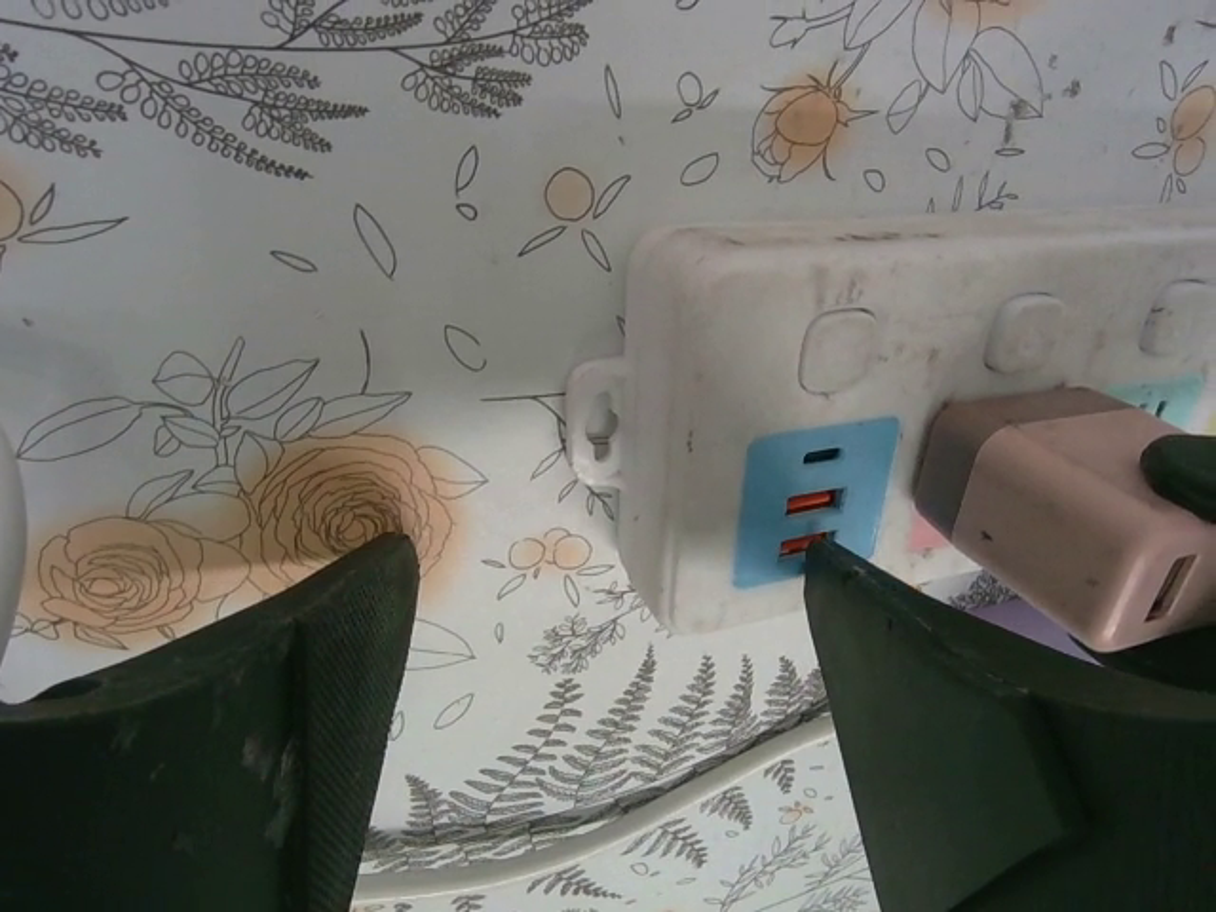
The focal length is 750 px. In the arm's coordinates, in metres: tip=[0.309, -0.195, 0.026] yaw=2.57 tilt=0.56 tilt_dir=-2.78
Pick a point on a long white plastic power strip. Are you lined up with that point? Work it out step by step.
Long white plastic power strip: at (912, 285)
Spot straight below the gripper: (579, 510)
Gap right in the picture ≈ 0.051 m
Gap up in the picture ≈ 0.052 m
Picture right, in the arm's axes = (cos(yaw), sin(yaw)) = (cos(2.57), sin(2.57)) = (-0.841, 0.541)
Picture up, in the arm's axes = (-sin(yaw), cos(yaw)) = (-0.541, -0.841)
Move = gap right × picture right + gap up × picture up = 0.051 × (-0.841, 0.541) + 0.052 × (-0.541, -0.841) = (-0.071, -0.016) m
Goal = tip + move = (0.309, -0.195) + (-0.071, -0.016) = (0.238, -0.211) m
Distance to move = √((-0.071)² + (-0.016)²) = 0.073 m
Lined up (within 0.02 m)? 0.073 ≥ 0.02, so no
